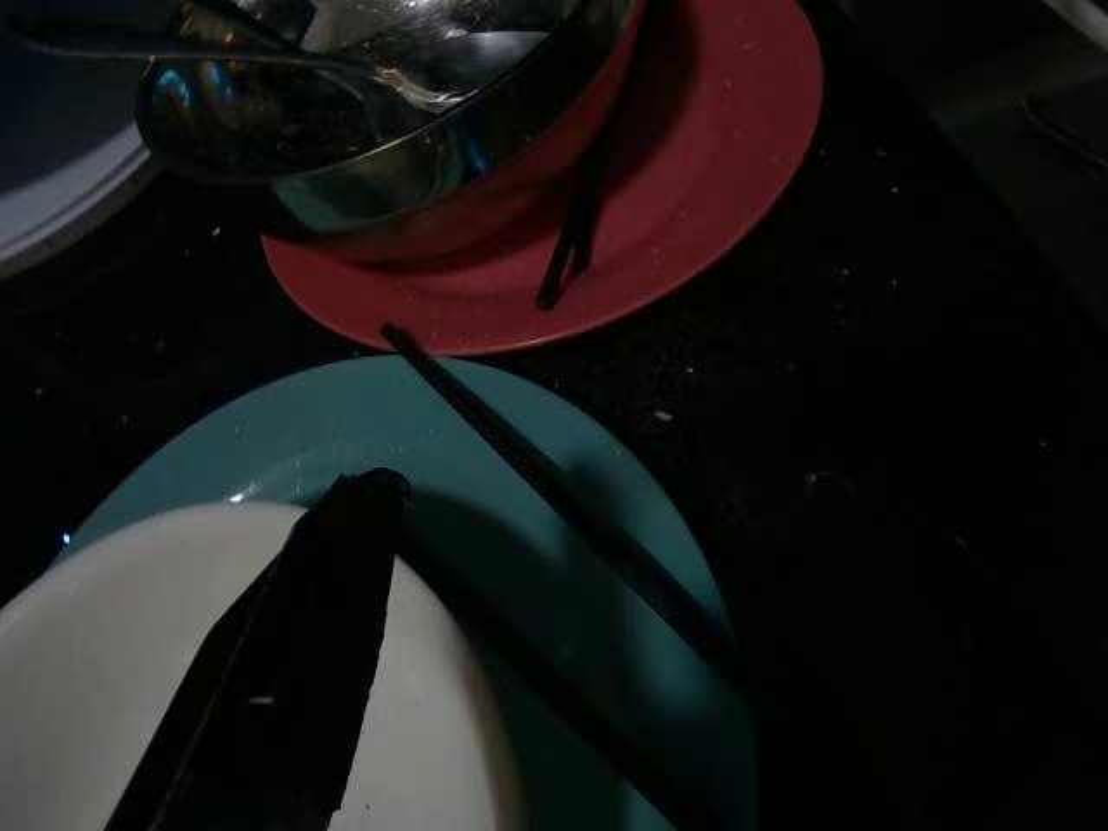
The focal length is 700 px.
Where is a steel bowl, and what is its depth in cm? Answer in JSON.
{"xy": [440, 186], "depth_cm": 18.8}
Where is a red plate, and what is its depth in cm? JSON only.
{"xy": [721, 116], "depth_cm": 23.9}
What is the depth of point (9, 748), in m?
0.157
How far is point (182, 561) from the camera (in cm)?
16.0
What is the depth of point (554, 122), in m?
0.191
